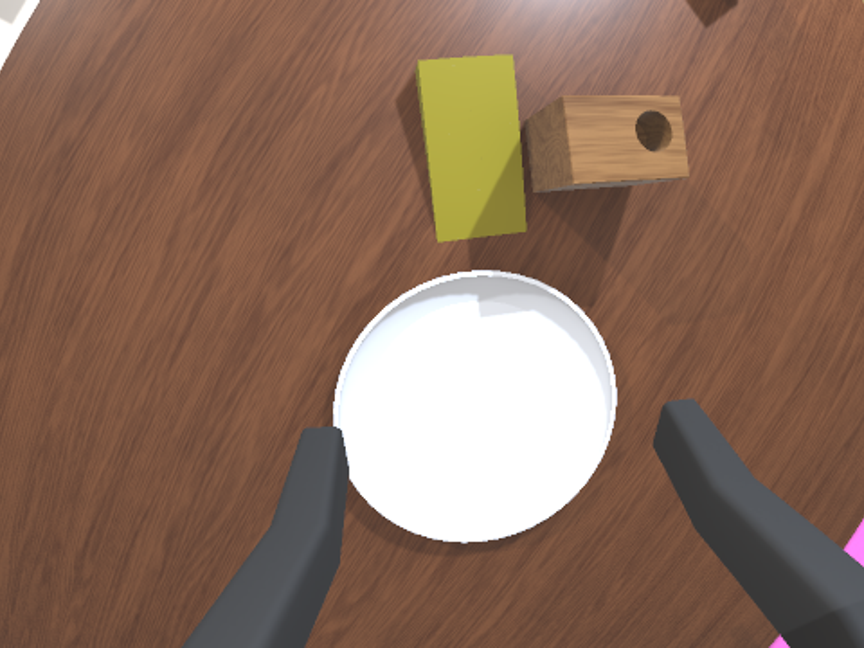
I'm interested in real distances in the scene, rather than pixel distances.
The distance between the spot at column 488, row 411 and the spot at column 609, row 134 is 0.164 metres.
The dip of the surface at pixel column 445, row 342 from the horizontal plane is 0 degrees.
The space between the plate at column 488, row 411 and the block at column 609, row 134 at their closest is 0.046 metres.
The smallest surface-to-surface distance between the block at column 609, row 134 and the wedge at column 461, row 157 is 0.006 metres.
